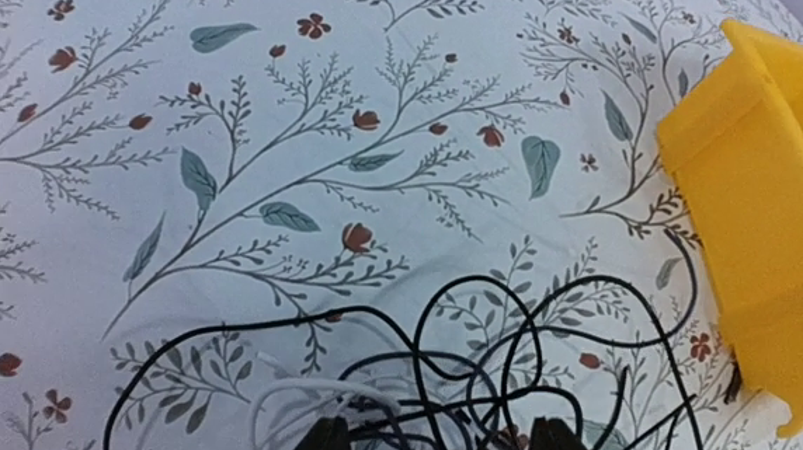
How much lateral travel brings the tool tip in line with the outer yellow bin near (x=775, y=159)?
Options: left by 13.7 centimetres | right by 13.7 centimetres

right by 13.7 centimetres

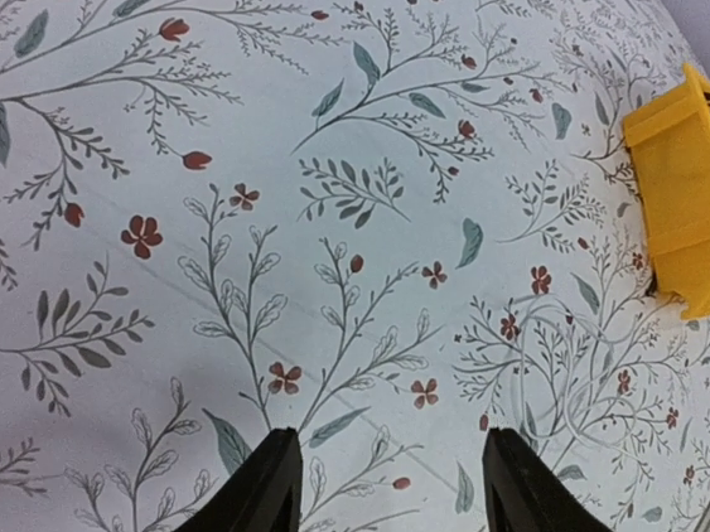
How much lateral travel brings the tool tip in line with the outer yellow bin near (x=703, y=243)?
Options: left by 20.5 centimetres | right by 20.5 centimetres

right by 20.5 centimetres

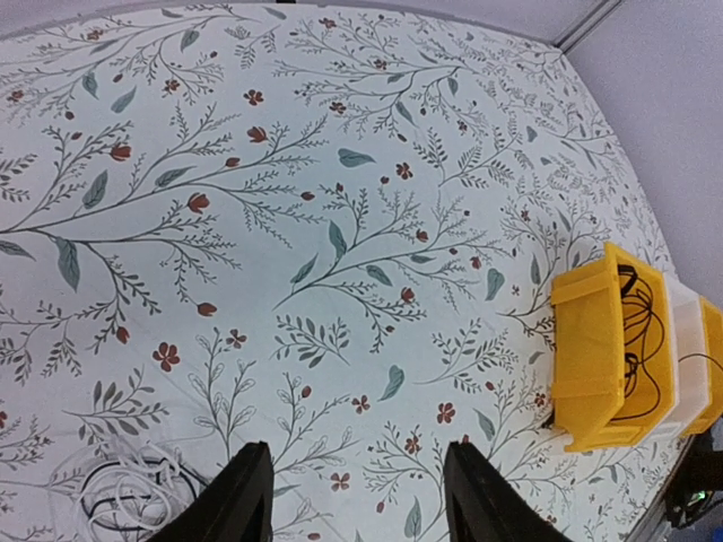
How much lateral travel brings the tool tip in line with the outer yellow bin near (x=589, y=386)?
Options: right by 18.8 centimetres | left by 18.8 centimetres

right by 18.8 centimetres

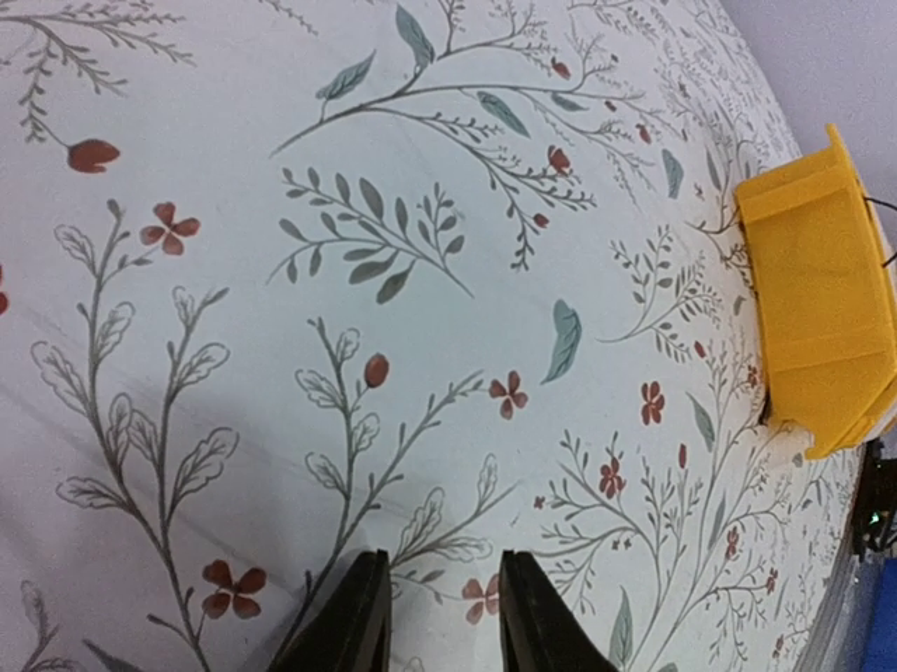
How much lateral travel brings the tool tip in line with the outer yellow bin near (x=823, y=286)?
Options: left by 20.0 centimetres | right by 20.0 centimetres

right by 20.0 centimetres

